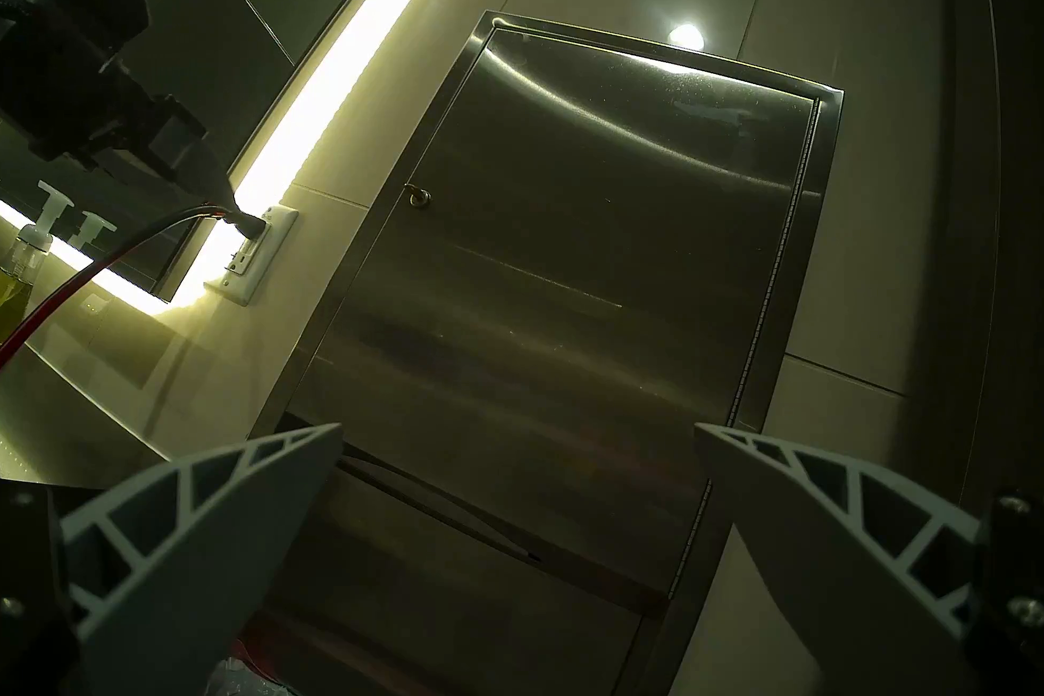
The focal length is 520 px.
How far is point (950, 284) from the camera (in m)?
0.437
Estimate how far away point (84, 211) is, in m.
0.594
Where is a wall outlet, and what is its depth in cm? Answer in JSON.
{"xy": [238, 283], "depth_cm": 55.5}
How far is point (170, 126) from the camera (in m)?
0.267
